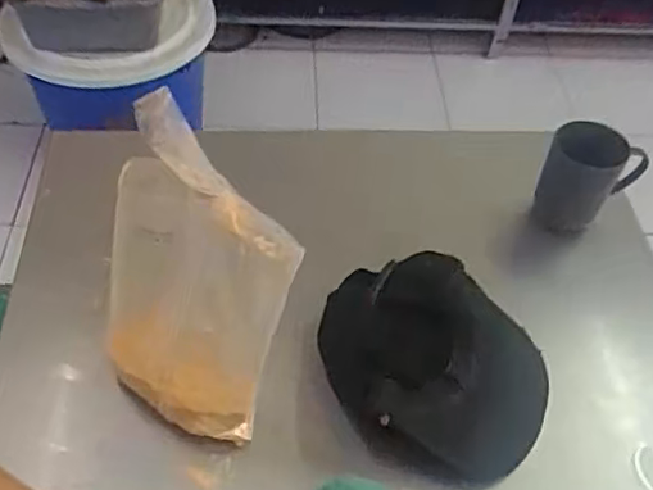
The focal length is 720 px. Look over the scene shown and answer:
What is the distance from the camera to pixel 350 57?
2551 millimetres

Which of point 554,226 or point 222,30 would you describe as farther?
point 222,30

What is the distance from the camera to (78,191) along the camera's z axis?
1009 millimetres

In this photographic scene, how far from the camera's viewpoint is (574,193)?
0.802 metres

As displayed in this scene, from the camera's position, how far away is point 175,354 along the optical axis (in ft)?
1.983

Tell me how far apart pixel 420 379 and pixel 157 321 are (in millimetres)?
251

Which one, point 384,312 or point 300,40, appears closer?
point 384,312

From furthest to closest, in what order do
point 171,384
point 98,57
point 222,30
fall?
point 222,30 → point 98,57 → point 171,384

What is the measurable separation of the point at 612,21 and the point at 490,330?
211.5 cm

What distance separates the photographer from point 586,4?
2.504 metres

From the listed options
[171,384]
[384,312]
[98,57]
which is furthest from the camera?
[98,57]

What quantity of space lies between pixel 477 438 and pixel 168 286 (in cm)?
30.5

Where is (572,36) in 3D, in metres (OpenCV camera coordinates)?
(0.826, -0.700, 2.465)

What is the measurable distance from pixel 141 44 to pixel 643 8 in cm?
169.7

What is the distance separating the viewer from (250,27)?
241.9 centimetres

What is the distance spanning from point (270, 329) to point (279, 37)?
210.3 centimetres

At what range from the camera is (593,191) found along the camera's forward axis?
30.94 inches

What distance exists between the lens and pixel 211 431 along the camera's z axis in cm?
63.1

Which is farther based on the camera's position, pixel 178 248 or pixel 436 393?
pixel 436 393

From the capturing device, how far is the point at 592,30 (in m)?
2.481

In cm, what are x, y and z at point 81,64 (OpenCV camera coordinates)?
(-56.6, -41.6, 165.2)

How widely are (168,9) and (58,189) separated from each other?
0.812 metres

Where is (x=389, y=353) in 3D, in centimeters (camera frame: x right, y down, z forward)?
(6.0, 10.4, 69.6)
